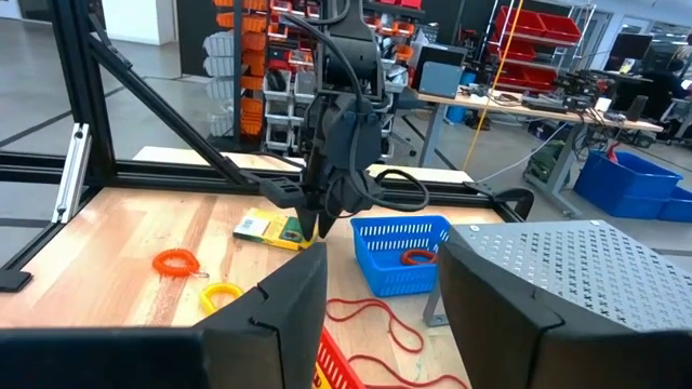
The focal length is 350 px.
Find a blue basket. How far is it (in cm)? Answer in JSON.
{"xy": [676, 212], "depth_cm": 267.1}
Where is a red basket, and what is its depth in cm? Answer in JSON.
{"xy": [560, 27], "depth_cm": 354.6}
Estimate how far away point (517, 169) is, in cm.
327.7
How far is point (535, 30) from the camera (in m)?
3.534
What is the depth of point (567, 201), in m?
2.754
